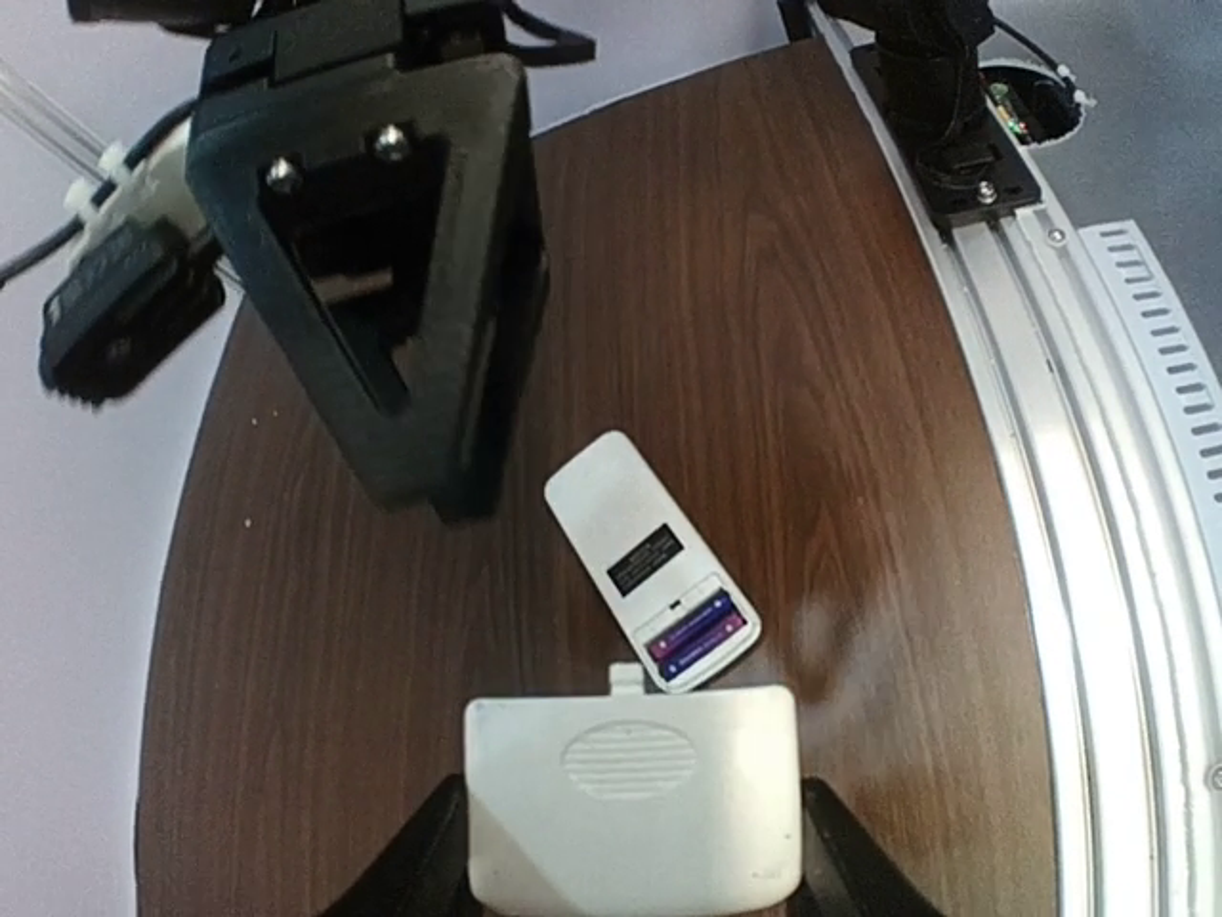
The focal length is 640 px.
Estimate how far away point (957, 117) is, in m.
0.307
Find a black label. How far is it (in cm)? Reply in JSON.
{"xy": [652, 554], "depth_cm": 29.5}
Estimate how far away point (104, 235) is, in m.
0.123
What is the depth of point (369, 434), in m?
0.108
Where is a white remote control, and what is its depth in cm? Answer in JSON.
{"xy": [684, 616], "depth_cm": 27.9}
